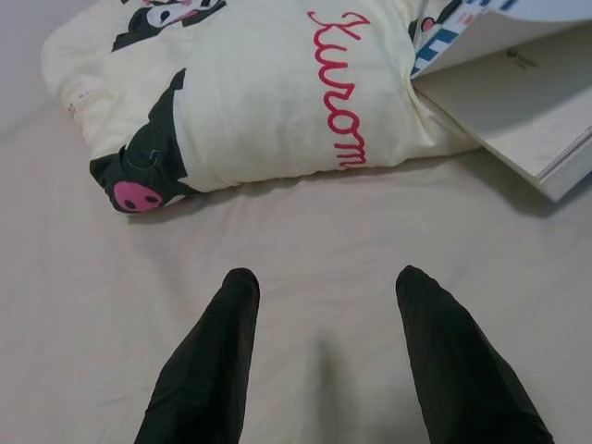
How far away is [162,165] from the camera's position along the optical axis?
0.284 metres

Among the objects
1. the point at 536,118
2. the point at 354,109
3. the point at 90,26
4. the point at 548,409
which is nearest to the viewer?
the point at 548,409

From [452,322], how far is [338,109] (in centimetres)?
19.6

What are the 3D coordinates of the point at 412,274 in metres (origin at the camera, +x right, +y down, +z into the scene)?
(0.031, 0.014, 0.103)

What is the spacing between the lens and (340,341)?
8.42 inches

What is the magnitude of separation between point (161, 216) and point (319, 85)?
18.5cm

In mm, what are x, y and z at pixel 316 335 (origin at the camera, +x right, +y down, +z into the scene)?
(11, 67, 221)

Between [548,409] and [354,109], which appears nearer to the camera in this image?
[548,409]

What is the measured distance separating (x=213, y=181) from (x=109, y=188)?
0.284 ft

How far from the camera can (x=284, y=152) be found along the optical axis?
272 millimetres

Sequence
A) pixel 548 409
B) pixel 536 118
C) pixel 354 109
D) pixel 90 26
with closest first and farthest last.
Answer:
pixel 548 409 < pixel 536 118 < pixel 354 109 < pixel 90 26

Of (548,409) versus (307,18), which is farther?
(307,18)

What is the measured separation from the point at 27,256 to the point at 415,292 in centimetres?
41.7

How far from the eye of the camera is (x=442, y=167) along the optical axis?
25.9cm

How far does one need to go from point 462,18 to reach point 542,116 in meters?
0.093

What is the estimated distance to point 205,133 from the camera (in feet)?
0.880

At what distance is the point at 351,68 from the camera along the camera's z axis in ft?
0.808

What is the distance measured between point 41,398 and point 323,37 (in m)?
0.315

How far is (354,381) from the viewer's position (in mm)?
198

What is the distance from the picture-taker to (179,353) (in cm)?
7.2

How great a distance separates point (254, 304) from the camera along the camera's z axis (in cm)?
10.2

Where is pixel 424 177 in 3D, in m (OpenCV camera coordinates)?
(0.086, -0.030, 0.261)

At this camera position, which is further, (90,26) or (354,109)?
(90,26)
